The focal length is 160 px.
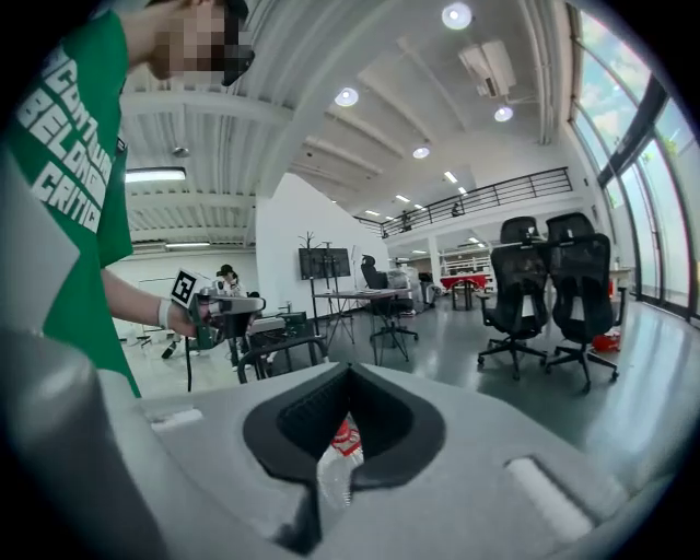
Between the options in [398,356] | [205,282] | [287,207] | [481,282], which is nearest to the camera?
[205,282]

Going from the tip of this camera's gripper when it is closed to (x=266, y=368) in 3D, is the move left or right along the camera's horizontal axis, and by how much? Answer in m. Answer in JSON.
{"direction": "left", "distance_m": 0.908}

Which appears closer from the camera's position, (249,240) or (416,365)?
(416,365)

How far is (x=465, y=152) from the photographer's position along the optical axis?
4.290 metres

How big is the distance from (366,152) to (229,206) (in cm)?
567.4

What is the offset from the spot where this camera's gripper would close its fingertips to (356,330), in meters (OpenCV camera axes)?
(0.066, 0.806, 2.666)

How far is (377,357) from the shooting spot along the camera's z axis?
170.5 centimetres

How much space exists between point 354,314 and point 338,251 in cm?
162.8

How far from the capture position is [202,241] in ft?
11.633

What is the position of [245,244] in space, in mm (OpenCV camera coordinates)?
(-3104, -1061, 4259)

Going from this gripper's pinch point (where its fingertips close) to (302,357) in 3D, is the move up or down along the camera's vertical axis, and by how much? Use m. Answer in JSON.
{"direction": "down", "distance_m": 0.870}

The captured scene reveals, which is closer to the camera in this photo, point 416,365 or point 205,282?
point 205,282

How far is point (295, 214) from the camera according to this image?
341.6cm

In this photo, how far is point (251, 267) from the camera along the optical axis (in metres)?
4.502

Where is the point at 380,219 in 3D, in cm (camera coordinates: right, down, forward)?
(140.5, -315.4, 809.4)

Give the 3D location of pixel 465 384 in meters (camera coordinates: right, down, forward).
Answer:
(0.847, 0.779, 0.981)

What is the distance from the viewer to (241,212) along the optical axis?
3.055m

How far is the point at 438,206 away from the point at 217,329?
7.808m

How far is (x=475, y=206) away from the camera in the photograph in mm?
4423

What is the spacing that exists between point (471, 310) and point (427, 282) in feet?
4.011

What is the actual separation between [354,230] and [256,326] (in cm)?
393.1

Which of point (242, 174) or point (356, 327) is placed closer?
point (242, 174)

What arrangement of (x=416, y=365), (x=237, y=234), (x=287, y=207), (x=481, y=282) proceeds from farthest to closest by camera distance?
(x=237, y=234) → (x=287, y=207) → (x=481, y=282) → (x=416, y=365)

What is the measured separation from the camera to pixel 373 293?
1.299 metres

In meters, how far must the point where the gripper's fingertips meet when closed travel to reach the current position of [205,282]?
0.334

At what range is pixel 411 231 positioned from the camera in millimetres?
6323

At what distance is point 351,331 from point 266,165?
2.813 m
